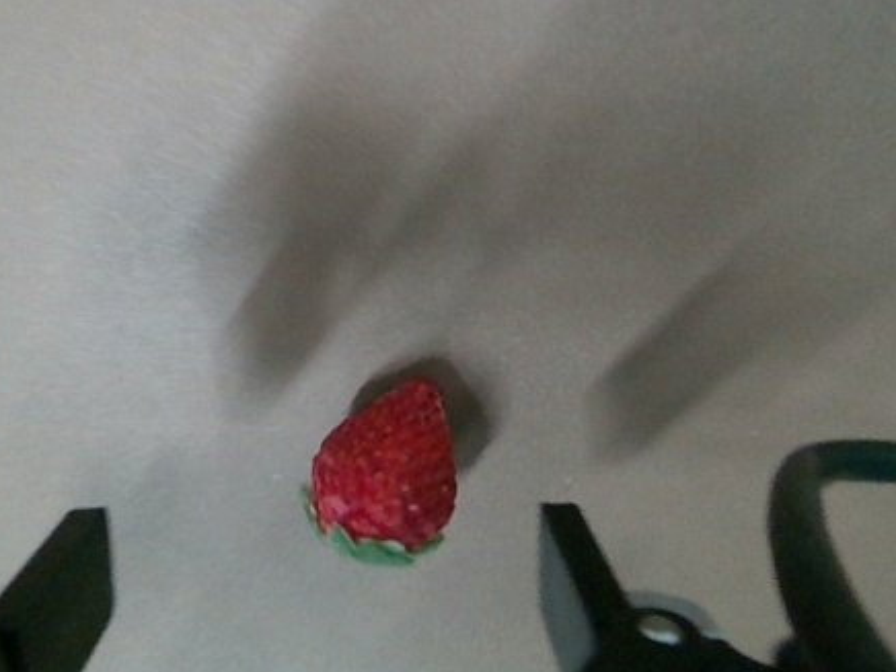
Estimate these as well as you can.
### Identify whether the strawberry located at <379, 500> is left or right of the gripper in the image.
right

